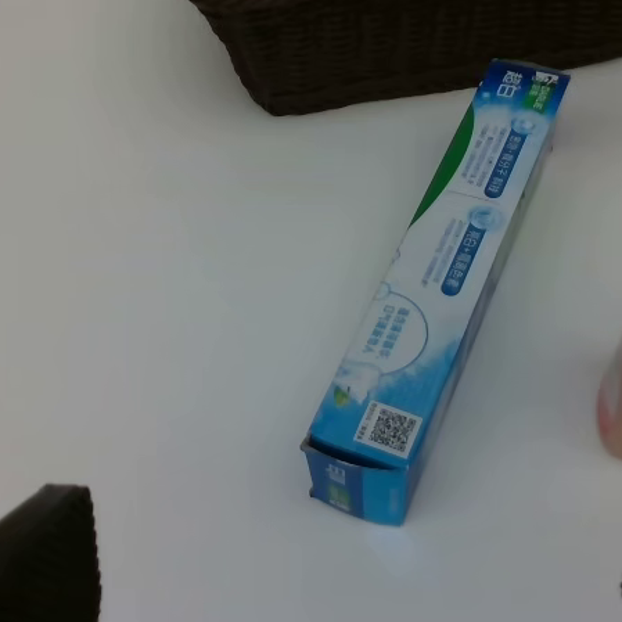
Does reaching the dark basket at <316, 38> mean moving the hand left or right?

I'm going with left.

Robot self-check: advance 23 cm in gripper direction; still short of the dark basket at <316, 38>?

Yes

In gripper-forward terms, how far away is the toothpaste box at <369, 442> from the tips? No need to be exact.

16 cm more.

